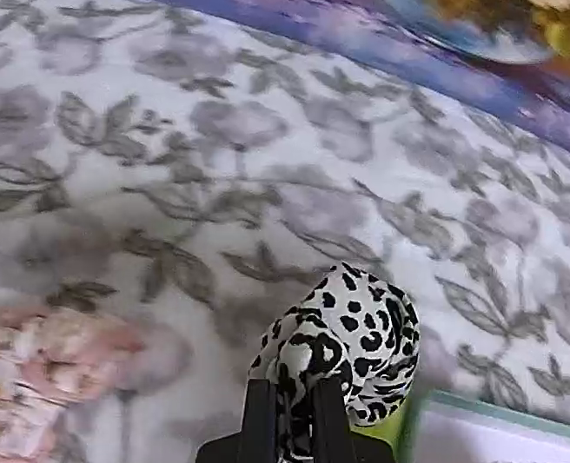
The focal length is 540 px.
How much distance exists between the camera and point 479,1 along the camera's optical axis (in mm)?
377

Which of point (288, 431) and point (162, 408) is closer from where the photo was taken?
point (288, 431)

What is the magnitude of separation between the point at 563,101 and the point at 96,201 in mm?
399

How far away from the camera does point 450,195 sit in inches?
15.23

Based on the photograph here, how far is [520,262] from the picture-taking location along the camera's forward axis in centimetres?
37.0

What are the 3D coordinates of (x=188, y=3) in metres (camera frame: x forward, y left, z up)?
(0.409, 0.080, 0.189)

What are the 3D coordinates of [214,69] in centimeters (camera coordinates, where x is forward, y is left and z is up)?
(38.6, 5.3, 12.2)

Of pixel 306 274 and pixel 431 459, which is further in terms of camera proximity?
pixel 306 274

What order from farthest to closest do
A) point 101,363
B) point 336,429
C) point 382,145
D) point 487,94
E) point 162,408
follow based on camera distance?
point 487,94 → point 382,145 → point 162,408 → point 101,363 → point 336,429

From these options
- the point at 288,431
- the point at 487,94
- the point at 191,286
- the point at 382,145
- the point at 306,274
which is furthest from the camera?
the point at 487,94

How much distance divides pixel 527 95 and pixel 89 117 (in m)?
0.362

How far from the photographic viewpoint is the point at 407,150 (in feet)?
1.298

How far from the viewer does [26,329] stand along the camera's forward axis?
0.229m

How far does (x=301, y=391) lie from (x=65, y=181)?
241 millimetres

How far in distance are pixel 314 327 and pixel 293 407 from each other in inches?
0.91

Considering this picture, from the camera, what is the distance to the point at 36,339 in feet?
0.745

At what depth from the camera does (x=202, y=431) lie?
25.6 cm

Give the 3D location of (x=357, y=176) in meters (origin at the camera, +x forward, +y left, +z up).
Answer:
(0.369, -0.050, 0.038)

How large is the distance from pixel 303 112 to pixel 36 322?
24.1cm

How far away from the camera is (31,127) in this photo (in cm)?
31.9

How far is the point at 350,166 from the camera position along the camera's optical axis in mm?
372

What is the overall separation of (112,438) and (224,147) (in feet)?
0.647

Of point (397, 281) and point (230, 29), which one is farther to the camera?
point (230, 29)
